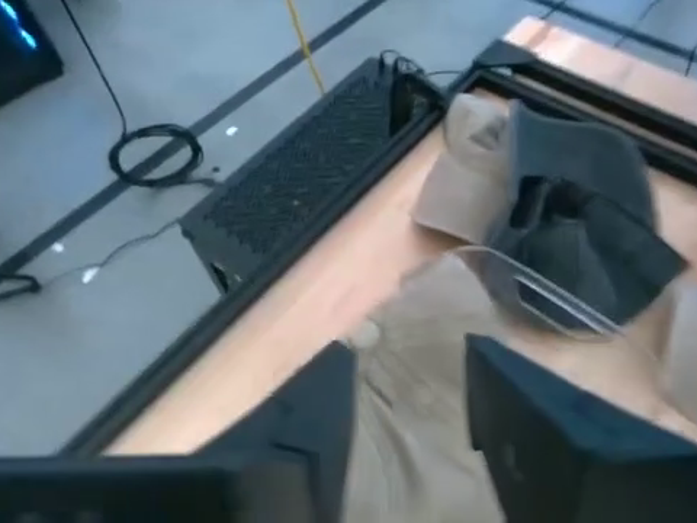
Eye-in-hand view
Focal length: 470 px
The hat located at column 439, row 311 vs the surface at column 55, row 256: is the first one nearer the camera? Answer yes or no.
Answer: Yes.
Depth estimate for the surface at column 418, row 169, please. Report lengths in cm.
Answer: Approximately 53.7 cm.
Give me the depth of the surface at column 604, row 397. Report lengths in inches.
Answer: Somewhere near 15.4 in.
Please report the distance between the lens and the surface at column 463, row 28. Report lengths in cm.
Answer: It's 215.0 cm away.
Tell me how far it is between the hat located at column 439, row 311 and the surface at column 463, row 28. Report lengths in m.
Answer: The distance is about 2.239 m.
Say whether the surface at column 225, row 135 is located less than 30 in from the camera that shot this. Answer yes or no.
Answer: No.
